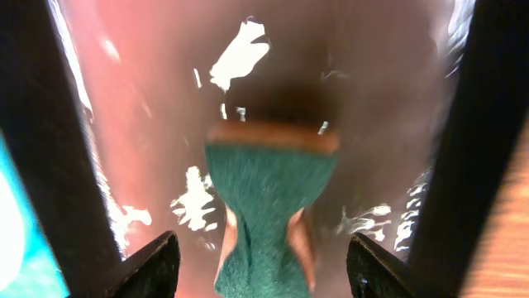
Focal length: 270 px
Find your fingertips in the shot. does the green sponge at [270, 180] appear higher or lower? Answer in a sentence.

In the shot, the green sponge at [270, 180] appears higher than the fingertips.

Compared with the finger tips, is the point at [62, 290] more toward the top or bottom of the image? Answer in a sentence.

The point at [62, 290] is closer to the bottom edge than the finger tips.

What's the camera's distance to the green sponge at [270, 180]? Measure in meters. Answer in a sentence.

Along the camera's viewing axis, the green sponge at [270, 180] is 0.108 metres out.

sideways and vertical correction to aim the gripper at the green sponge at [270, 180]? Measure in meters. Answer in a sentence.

Pointing the fingers straight at the green sponge at [270, 180] calls for a shift of 0.003 metres right and 0.014 metres up.

